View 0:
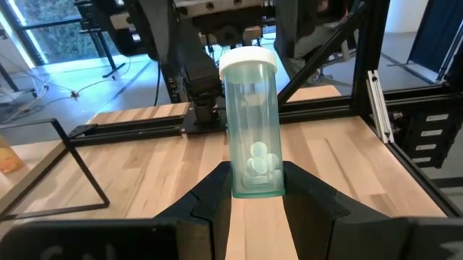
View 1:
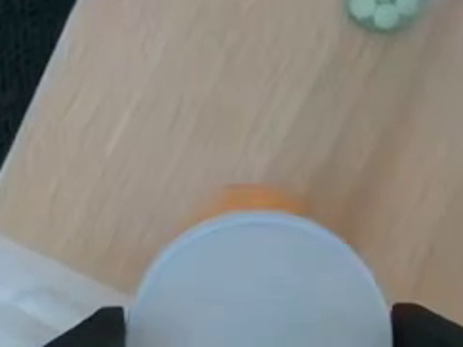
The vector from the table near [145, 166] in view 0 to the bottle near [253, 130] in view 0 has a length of 45 centimetres.
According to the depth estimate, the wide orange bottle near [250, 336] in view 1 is 10 centimetres from the camera.
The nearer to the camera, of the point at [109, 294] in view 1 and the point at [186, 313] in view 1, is the point at [186, 313] in view 1.
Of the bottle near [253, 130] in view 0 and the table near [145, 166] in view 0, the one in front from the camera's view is the bottle.
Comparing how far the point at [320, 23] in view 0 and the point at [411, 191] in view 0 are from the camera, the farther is the point at [411, 191] in view 0.
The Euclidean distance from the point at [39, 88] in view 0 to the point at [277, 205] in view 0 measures 436 centimetres.
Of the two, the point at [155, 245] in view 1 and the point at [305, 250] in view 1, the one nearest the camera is the point at [305, 250] in view 1.
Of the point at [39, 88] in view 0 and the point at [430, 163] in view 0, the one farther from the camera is the point at [39, 88] in view 0.
